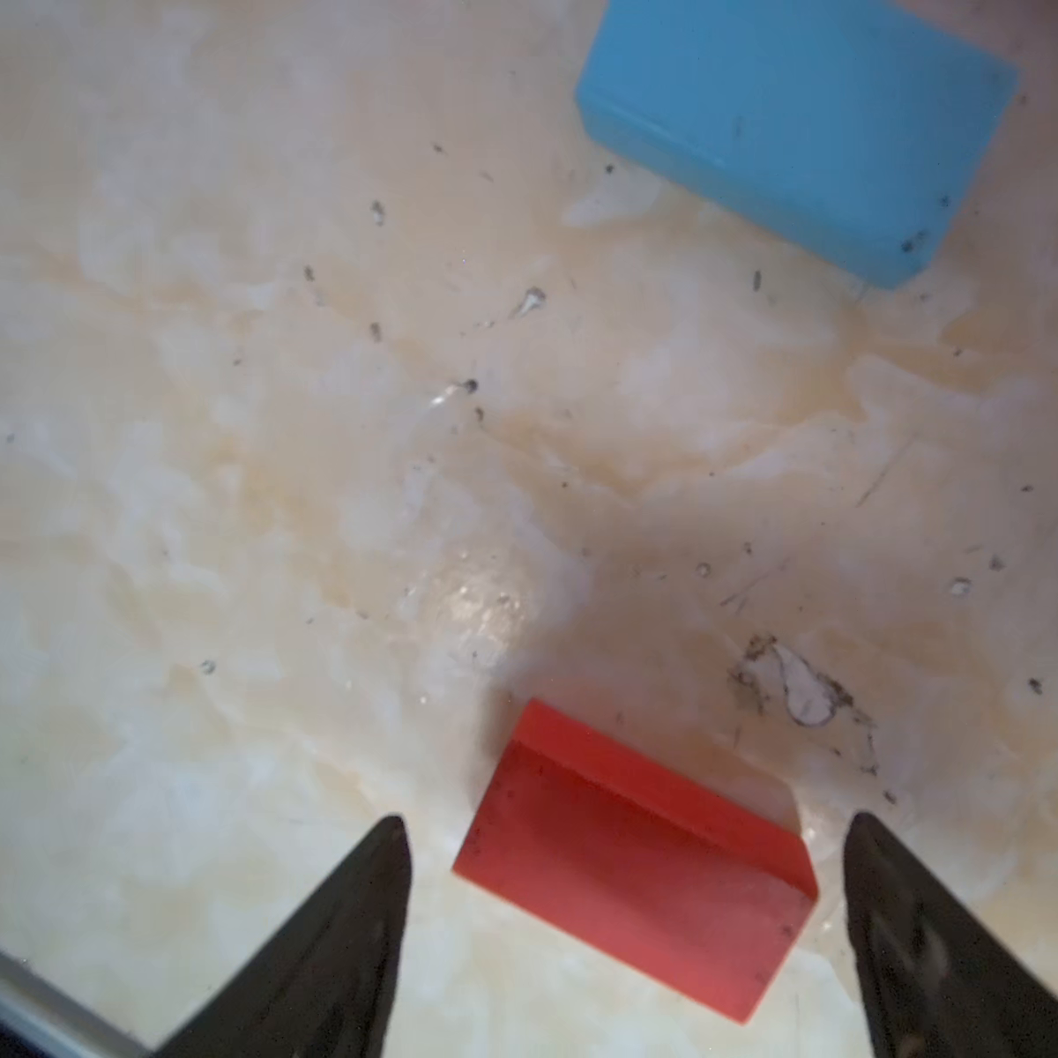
In this image, which is closer: the blue rectangular block at pixel column 793, row 129 or the marbled tabletop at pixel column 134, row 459? The blue rectangular block.
How long is the flat red rectangular wooden block at pixel column 628, row 871 please? 6.0 centimetres.
